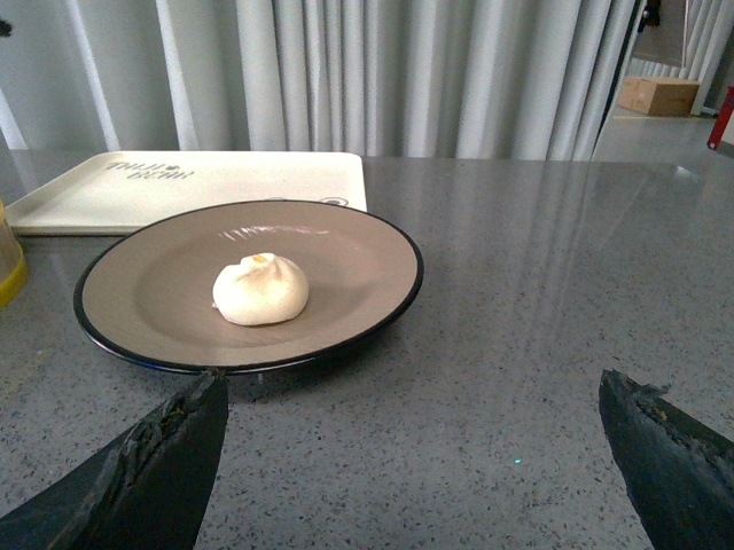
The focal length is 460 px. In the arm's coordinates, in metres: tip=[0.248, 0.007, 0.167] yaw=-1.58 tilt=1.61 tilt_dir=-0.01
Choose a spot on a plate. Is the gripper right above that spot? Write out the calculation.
Plate: at (150, 311)
Going straight down, the gripper lands: below the picture
Gap right in the picture ≈ -0.146 m
Gap up in the picture ≈ 0.167 m
Picture right, in the arm's axes = (cos(yaw), sin(yaw)) = (cos(-1.58), sin(-1.58)) = (-0.009, -1.000)
Picture up, in the arm's axes = (-sin(yaw), cos(yaw)) = (1.000, -0.009)
Move = gap right · picture right + gap up · picture up = -0.146 · (-0.009, -1.000) + 0.167 · (1.000, -0.009) = (0.168, 0.144) m
New position = tip + move = (0.248, 0.007) + (0.168, 0.144) = (0.416, 0.151) m
Distance to move = √(0.168² + 0.144²) = 0.221 m
Lined up (within 0.02 m)? 0.221 ≥ 0.02, so no
